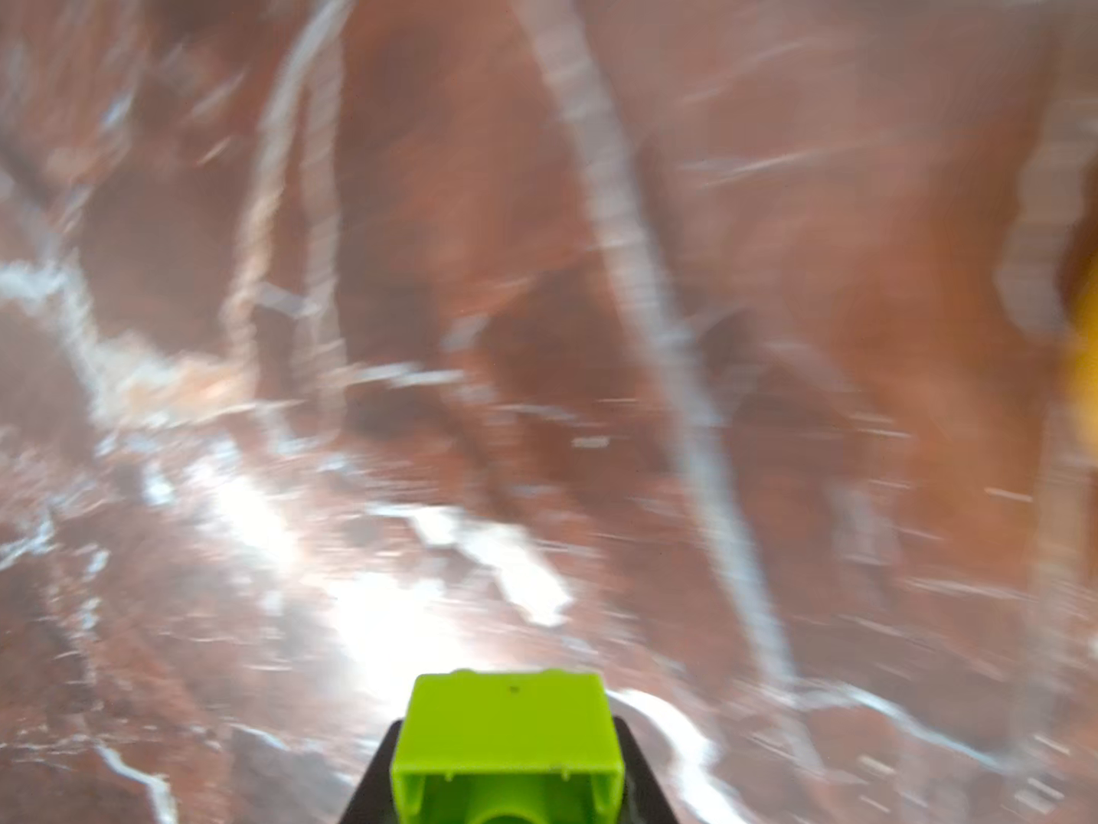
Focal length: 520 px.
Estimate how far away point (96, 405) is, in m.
0.12
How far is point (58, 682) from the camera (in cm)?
13.1
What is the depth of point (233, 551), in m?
0.13
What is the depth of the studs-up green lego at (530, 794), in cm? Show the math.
Real span ≈ 3.2 cm
Opposite edges: (393, 794), (622, 794)
Span in pixels = 622 − 393 = 229 px
Depth = focal length × real span ÷ span in pixels = 520 × 3.2 ÷ 229 = 7.3 cm
